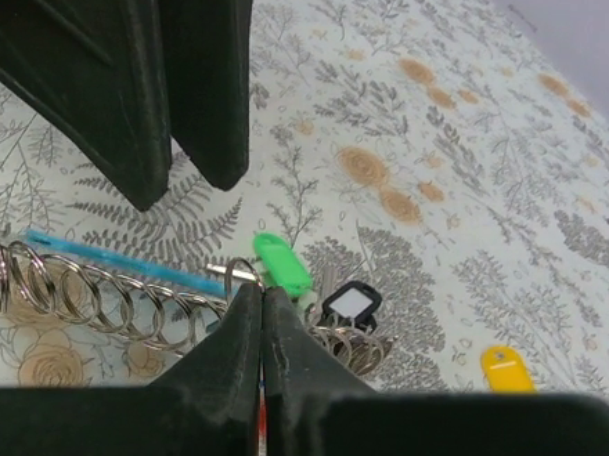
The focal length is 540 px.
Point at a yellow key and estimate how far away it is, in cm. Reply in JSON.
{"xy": [504, 369], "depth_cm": 30.0}
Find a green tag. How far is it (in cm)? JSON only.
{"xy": [289, 274], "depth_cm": 28.8}
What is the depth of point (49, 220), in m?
0.277
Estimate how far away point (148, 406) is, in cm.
3.4
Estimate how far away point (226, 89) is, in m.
0.161
